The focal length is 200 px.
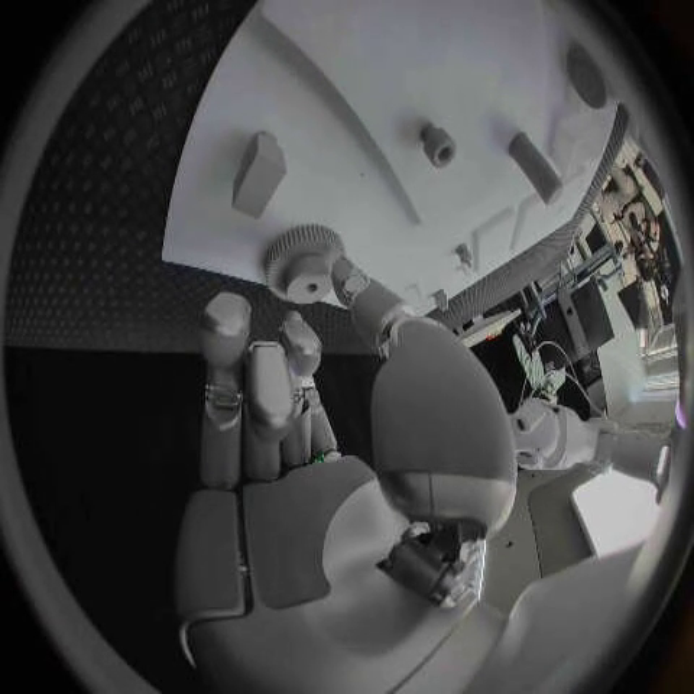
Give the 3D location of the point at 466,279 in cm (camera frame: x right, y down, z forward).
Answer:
(20.2, -8.7, 27.1)

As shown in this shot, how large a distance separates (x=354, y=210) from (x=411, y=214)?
0.047m

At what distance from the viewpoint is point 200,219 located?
7.9cm

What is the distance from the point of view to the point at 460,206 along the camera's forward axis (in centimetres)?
11.2

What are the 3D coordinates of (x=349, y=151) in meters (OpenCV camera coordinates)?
(0.004, -0.077, 0.078)

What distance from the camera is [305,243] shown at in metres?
0.112

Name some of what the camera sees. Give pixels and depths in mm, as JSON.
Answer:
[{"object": "gear", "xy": [301, 263], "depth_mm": 117}]

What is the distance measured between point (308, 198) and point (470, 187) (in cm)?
10.8

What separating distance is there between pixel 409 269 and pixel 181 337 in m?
0.249

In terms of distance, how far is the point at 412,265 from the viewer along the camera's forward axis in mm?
191

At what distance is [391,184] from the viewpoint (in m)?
0.100

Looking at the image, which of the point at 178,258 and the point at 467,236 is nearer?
the point at 178,258

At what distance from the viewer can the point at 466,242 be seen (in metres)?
0.177

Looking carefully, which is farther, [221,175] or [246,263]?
[246,263]

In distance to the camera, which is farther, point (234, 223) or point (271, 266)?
point (271, 266)

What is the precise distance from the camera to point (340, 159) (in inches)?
3.18

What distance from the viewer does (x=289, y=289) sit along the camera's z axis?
125 millimetres

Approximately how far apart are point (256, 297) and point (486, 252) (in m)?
0.265
